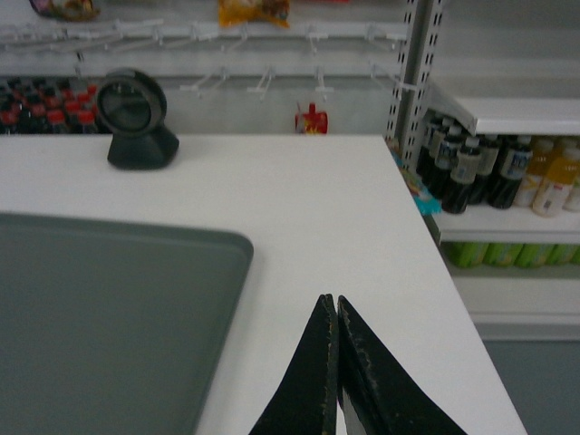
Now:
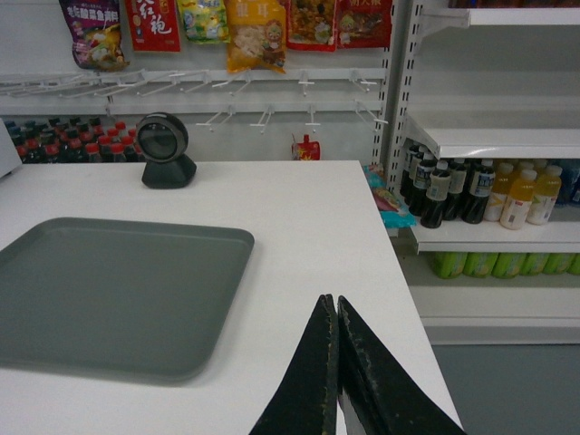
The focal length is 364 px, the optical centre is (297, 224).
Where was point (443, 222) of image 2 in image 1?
[468, 207]
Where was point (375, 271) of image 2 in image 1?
[422, 295]
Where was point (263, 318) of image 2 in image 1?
[268, 376]
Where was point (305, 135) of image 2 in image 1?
[311, 104]
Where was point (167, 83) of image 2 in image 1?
[147, 38]
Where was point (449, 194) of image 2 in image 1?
[477, 175]
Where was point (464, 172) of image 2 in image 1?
[496, 150]
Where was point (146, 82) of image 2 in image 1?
[122, 37]
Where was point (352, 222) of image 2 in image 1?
[382, 220]
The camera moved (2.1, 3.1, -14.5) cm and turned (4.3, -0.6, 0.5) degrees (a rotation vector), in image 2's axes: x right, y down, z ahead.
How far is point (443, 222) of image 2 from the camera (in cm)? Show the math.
Match in image 1: (468, 207)
Lens distortion: small
Corrected for the turn = (468, 207) rotated by (-4.3, 0.6, -0.5) degrees = (472, 233)
Parallax in x = 472 - 443 = 29 px
Pixels from centre = 472 - 297 = 175 px
Depth = (focal length * move right - pixels from centre * move ahead) / parallax = (364 * 2.1 - 175 * (-14.5)) / 29 = (764.4 - (-2537.5)) / 29 = 3301.9 / 29 = 113.9 cm
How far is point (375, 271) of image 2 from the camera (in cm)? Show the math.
Match in image 1: (422, 295)
Lens distortion: small
Corrected for the turn = (422, 295) rotated by (-4.3, 0.6, -0.5) degrees = (429, 323)
Parallax in x = 429 - 375 = 54 px
Pixels from centre = 429 - 297 = 132 px
Depth = (focal length * move right - pixels from centre * move ahead) / parallax = (364 * 2.1 - 132 * (-14.5)) / 54 = (764.4 - (-1914)) / 54 = 2678.4 / 54 = 49.6 cm
